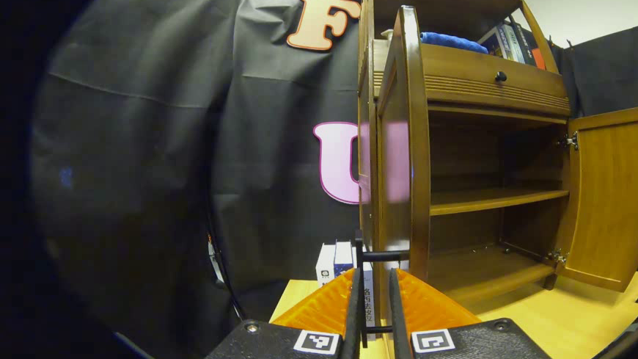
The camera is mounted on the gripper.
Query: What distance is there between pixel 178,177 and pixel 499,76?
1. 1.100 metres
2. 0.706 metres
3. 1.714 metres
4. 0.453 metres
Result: 2.
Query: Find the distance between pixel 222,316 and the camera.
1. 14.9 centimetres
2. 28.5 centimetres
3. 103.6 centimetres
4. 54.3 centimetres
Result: 4.
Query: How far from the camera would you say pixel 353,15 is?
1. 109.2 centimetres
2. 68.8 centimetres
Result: 2.
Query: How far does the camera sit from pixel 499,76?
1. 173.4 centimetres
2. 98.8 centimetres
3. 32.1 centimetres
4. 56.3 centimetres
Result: 3.
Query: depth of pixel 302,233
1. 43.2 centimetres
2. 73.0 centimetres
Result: 2.
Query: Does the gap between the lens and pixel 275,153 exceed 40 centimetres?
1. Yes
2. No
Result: 1.
